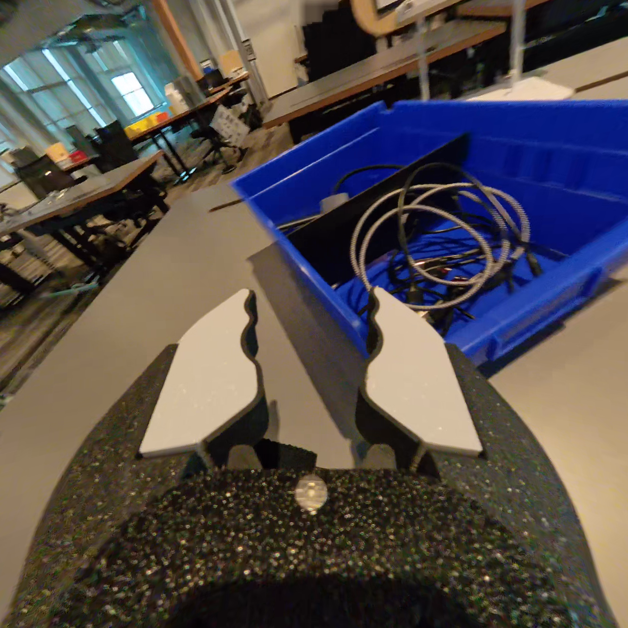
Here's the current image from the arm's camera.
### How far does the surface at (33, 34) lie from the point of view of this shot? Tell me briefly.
Somewhere near 4692 mm.

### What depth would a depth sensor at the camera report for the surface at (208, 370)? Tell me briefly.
81 mm.

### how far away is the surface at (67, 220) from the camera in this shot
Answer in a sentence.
It's roughly 2084 mm from the lens.

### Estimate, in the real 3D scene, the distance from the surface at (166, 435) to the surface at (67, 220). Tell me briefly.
Straight line: 2891 mm.

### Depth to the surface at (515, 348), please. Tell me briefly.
Looks like 184 mm.

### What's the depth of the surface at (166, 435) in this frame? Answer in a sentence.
Its depth is about 63 mm.

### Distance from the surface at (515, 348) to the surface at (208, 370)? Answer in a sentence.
It's about 201 mm.

